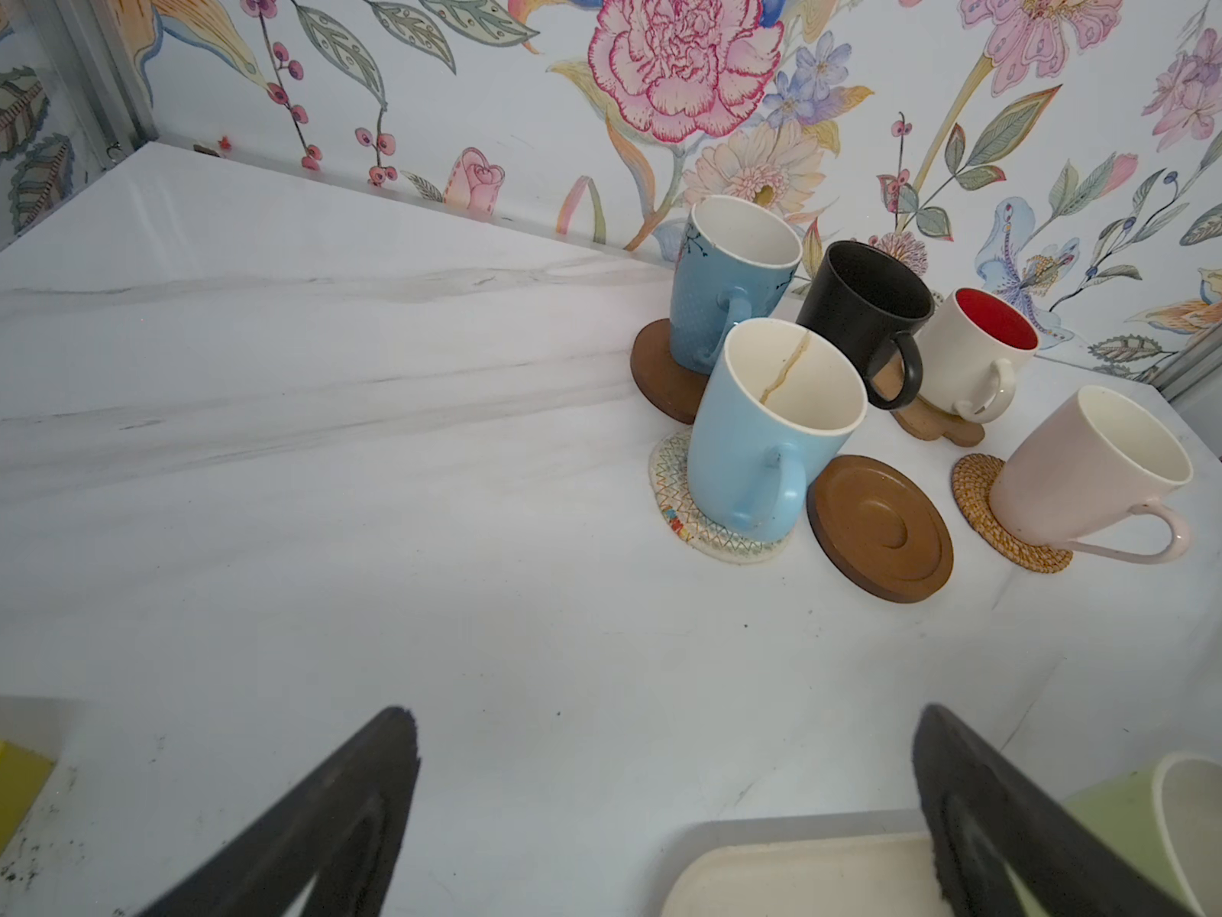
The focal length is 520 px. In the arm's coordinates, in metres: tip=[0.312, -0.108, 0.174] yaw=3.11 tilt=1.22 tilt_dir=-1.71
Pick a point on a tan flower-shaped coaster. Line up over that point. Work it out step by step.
Tan flower-shaped coaster: pixel (975, 472)
Spot straight below the gripper: (555, 853)
Gap right in the picture ≈ 0.321 m
Gap up in the picture ≈ 0.256 m
Picture right, in the arm's axes = (cos(yaw), sin(yaw)) = (cos(3.11), sin(3.11)) = (-1.000, 0.032)
Picture up, in the arm's axes = (-sin(yaw), cos(yaw)) = (-0.032, -1.000)
Move = gap right · picture right + gap up · picture up = 0.321 · (-1.000, 0.032) + 0.256 · (-0.032, -1.000) = (-0.329, -0.246) m
Target = tip + move = (0.312, -0.108) + (-0.329, -0.246) = (-0.017, -0.354) m
Distance to move = √((-0.329)² + (-0.246)²) = 0.411 m
Lined up before the move (within 0.02 m)? 0.411 ≥ 0.02, so no
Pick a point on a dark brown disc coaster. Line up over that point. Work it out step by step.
Dark brown disc coaster: pixel (879, 526)
Spot straight below the gripper: (555, 853)
Gap right in the picture ≈ 0.202 m
Gap up in the picture ≈ 0.181 m
Picture right, in the arm's axes = (cos(yaw), sin(yaw)) = (cos(3.11), sin(3.11)) = (-1.000, 0.032)
Picture up, in the arm's axes = (-sin(yaw), cos(yaw)) = (-0.032, -1.000)
Move = gap right · picture right + gap up · picture up = 0.202 · (-1.000, 0.032) + 0.181 · (-0.032, -1.000) = (-0.208, -0.175) m
Target = tip + move = (0.312, -0.108) + (-0.208, -0.175) = (0.104, -0.283) m
Distance to move = √((-0.208)² + (-0.175)²) = 0.272 m
Lined up before the move (within 0.02 m)? 0.272 ≥ 0.02, so no
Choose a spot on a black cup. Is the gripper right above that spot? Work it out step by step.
Black cup: pixel (874, 281)
Spot straight below the gripper: (555, 853)
Gap right in the picture ≈ 0.191 m
Gap up in the picture ≈ 0.342 m
Picture right, in the arm's axes = (cos(yaw), sin(yaw)) = (cos(3.11), sin(3.11)) = (-1.000, 0.032)
Picture up, in the arm's axes = (-sin(yaw), cos(yaw)) = (-0.032, -1.000)
Move = gap right · picture right + gap up · picture up = 0.191 · (-1.000, 0.032) + 0.342 · (-0.032, -1.000) = (-0.202, -0.336) m
Target = tip + move = (0.312, -0.108) + (-0.202, -0.336) = (0.110, -0.444) m
Distance to move = √((-0.202)² + (-0.336)²) = 0.392 m
Lined up (within 0.02 m)? 0.392 ≥ 0.02, so no
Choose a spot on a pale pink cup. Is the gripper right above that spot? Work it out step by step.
Pale pink cup: pixel (1097, 466)
Spot straight below the gripper: (555, 853)
Gap right in the picture ≈ 0.312 m
Gap up in the picture ≈ 0.190 m
Picture right, in the arm's axes = (cos(yaw), sin(yaw)) = (cos(3.11), sin(3.11)) = (-1.000, 0.032)
Picture up, in the arm's axes = (-sin(yaw), cos(yaw)) = (-0.032, -1.000)
Move = gap right · picture right + gap up · picture up = 0.312 · (-1.000, 0.032) + 0.190 · (-0.032, -1.000) = (-0.318, -0.180) m
Target = tip + move = (0.312, -0.108) + (-0.318, -0.180) = (-0.006, -0.288) m
Distance to move = √((-0.318)² + (-0.180)²) = 0.365 m
Lined up (within 0.02 m)? 0.365 ≥ 0.02, so no
